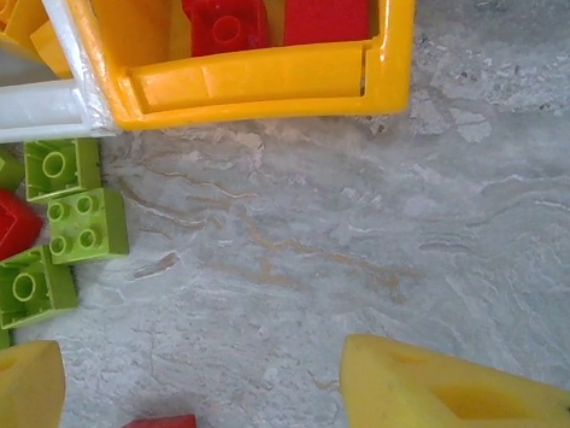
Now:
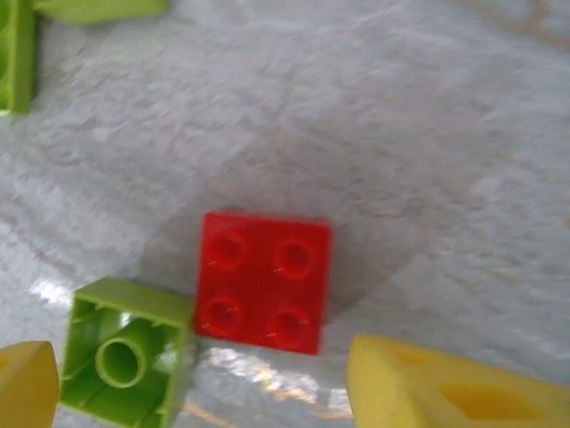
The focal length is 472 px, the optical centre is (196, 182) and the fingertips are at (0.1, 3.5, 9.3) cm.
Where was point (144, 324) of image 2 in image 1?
out of view
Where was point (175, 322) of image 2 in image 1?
out of view
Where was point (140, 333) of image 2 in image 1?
out of view
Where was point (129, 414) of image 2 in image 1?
out of view
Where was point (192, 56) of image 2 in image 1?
[98, 327]
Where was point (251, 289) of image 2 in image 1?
out of view
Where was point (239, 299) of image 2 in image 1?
out of view
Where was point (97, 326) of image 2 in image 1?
out of view
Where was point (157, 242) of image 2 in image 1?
out of view
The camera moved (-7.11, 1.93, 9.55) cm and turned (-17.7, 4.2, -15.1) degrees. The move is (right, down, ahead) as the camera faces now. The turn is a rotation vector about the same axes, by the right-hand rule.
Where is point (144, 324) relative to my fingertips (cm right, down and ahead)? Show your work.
Same point in image 1: out of view, so can't triangulate
Estimated depth ~ 12.8 cm
Right of the camera = (x - centre x) * depth / focal length = (144 - 196) * 12.8 / 472 = -1.4 cm
Down from the camera = (y - centre y) * depth / focal length = (324 - 182) * 12.8 / 472 = 3.9 cm
Offset = (right, down, depth) - fingertips = (-1.4, 3.9, 12.8) - (0.1, 3.5, 9.3) = (-1.5, 0.4, 3.5) cm
Would closing now pinch that exact spot? no
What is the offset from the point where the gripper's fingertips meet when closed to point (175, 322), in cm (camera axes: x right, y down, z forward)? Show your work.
Same point in image 1: out of view, so can't triangulate
Estimated depth ~ 11.6 cm
Right of the camera = (x - centre x) * depth / focal length = (175 - 196) * 11.6 / 472 = -0.5 cm
Down from the camera = (y - centre y) * depth / focal length = (322 - 182) * 11.6 / 472 = 3.4 cm
Offset = (right, down, depth) - fingertips = (-0.5, 3.4, 11.6) - (0.1, 3.5, 9.3) = (-0.6, -0.1, 2.3) cm
Would closing now pinch that exact spot? no
